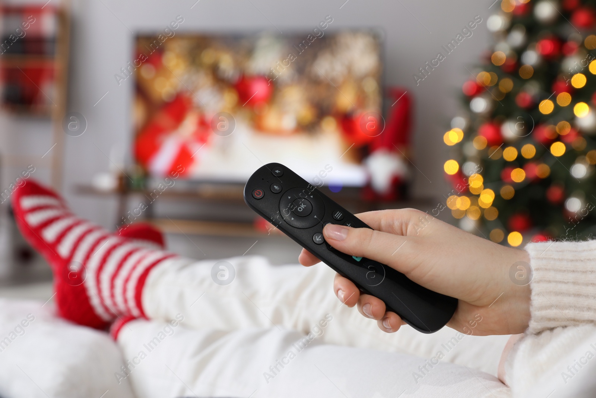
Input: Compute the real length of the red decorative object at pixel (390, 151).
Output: Approx. 46 cm.
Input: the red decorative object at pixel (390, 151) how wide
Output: Approx. 16 cm.
